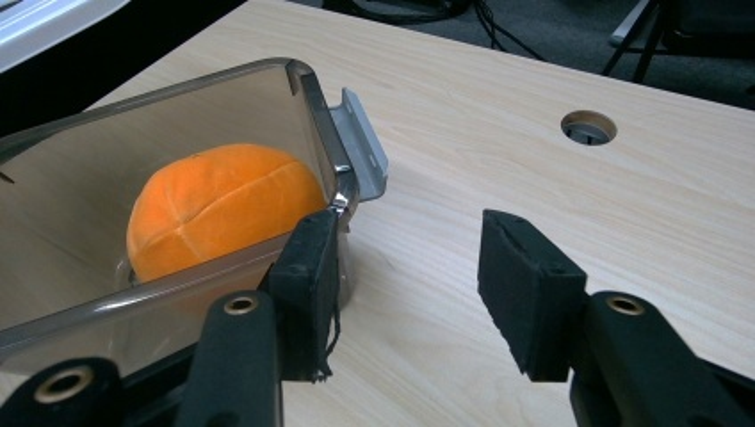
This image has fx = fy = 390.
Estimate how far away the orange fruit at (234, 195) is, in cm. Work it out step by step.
Real size ~ 10.6 cm
Opposite edges: (127, 235), (307, 169)
Size in pixels = sqrt((307 - 127)**2 + (235 - 169)**2) = 192 px
Depth = focal length * real size / size in pixels = 390 * 10.6 / 192 = 21.5 cm
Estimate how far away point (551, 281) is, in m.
0.07
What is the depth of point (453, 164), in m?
0.36
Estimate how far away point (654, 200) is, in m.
0.32
